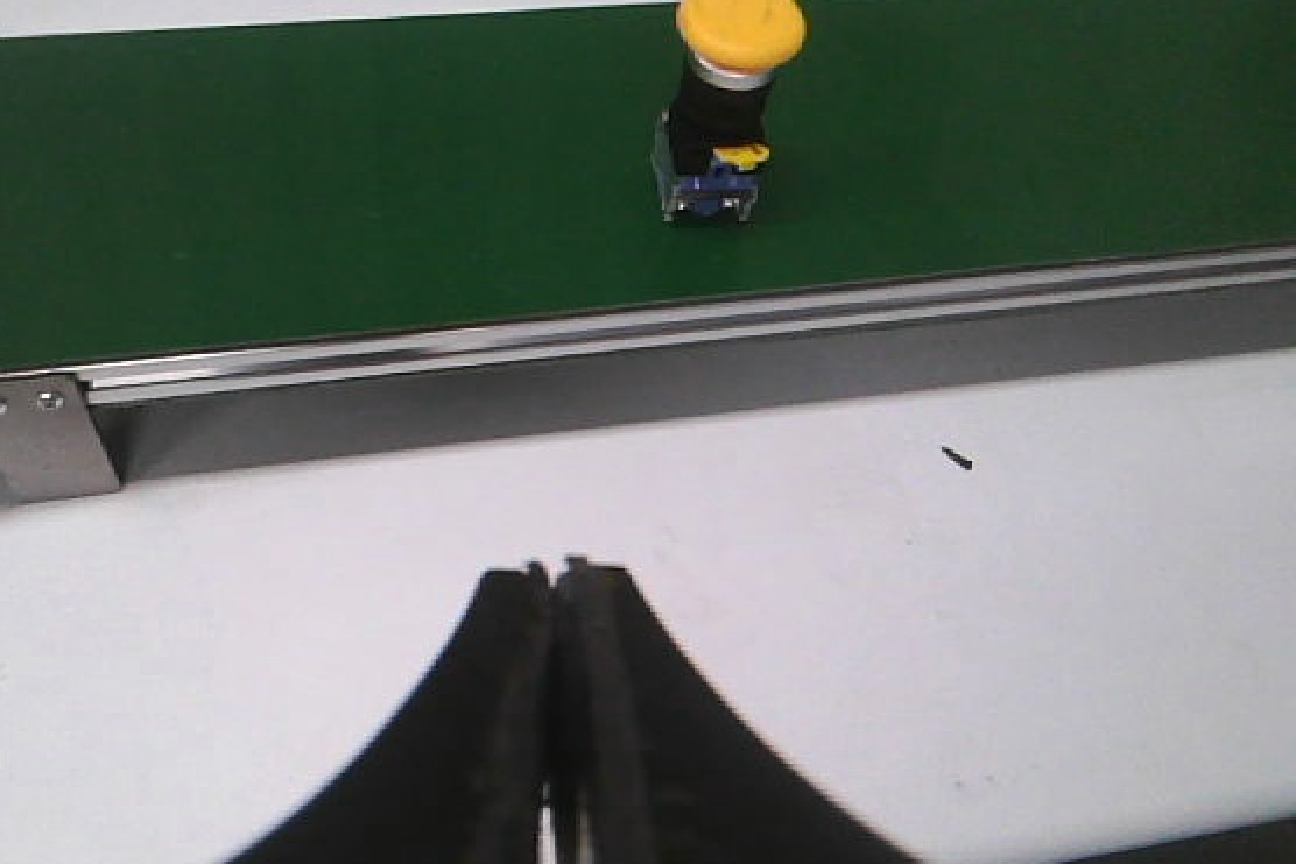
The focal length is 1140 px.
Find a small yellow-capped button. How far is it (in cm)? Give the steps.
Pixel: (740, 24)
Edges: (677, 24), (805, 24)
Size in the image = 805 − 677 = 128 px
Actual size ≈ 3.8 cm
Distance = focal length × actual size / size in the image = 1140 × 3.8 / 128 = 33.8 cm
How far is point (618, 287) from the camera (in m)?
0.370
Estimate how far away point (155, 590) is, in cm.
37.3
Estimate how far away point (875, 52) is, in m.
0.449
